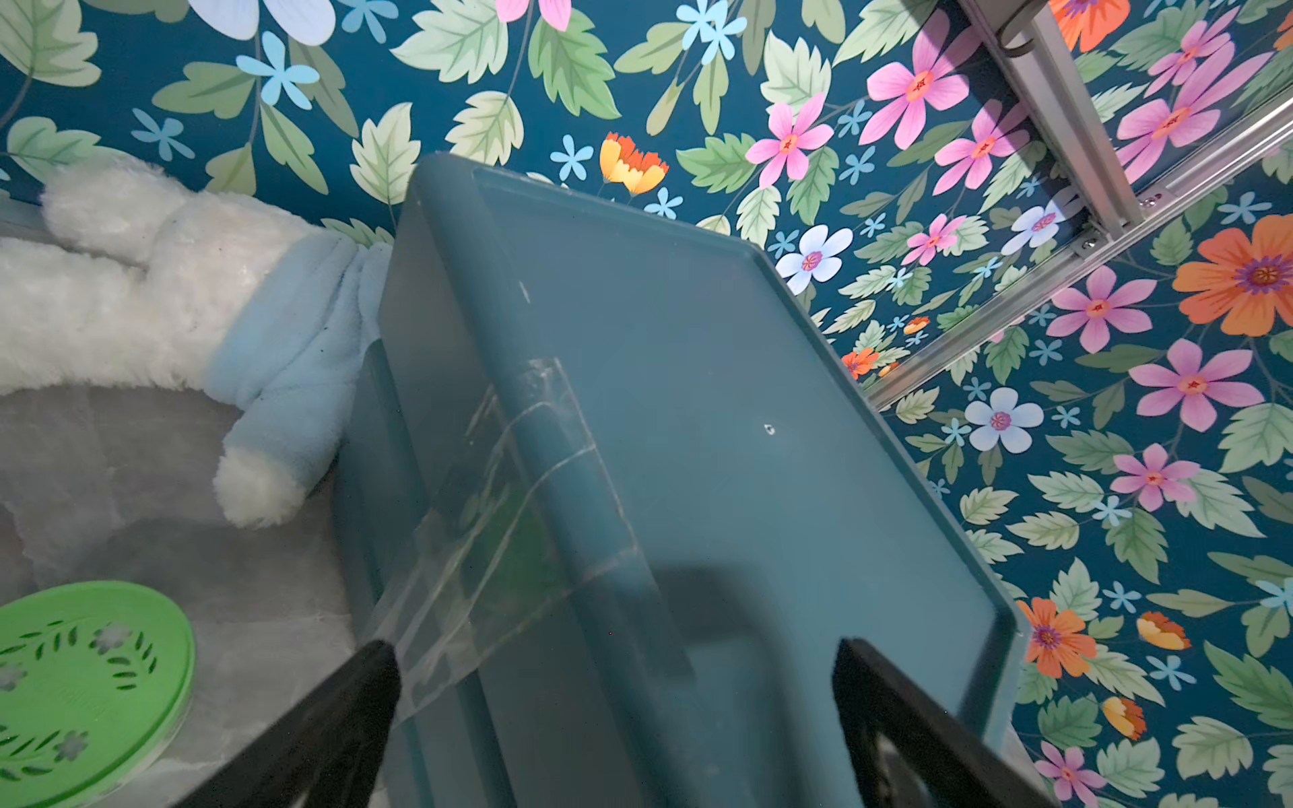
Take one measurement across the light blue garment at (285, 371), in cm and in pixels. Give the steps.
Actual size ≈ 12.4 cm
Opposite edges: (257, 450), (335, 233)
Apparent size = √((335 - 257)² + (450 - 233)²) = 231 px
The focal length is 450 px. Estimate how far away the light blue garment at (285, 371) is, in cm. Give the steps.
Distance from the camera = focal length × actual size / apparent size = 450 × 12.4 / 231 = 24.2 cm
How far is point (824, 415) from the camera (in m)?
0.193
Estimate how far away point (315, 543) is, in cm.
25.8
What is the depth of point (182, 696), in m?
0.167
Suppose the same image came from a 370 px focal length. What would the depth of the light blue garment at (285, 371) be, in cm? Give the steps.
Distance from the camera = focal length × actual size / apparent size = 370 × 12.4 / 231 = 19.9 cm
